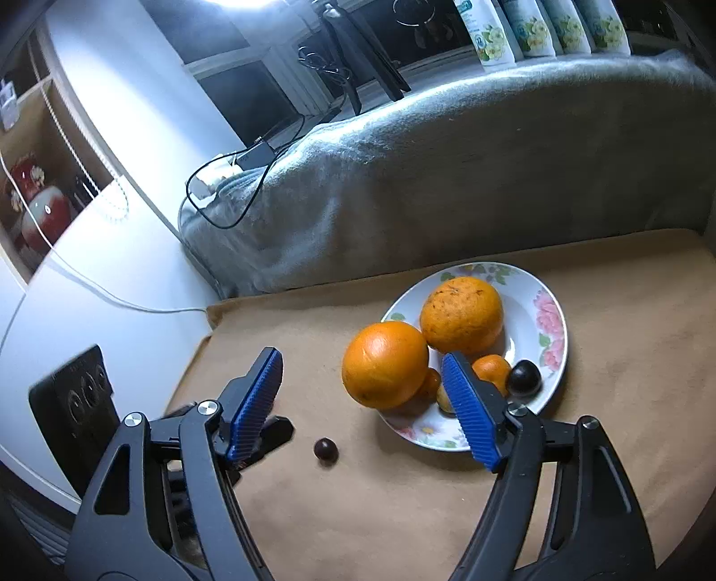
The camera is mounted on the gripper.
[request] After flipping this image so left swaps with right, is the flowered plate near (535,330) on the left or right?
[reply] left
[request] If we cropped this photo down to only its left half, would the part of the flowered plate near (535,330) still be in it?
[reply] no
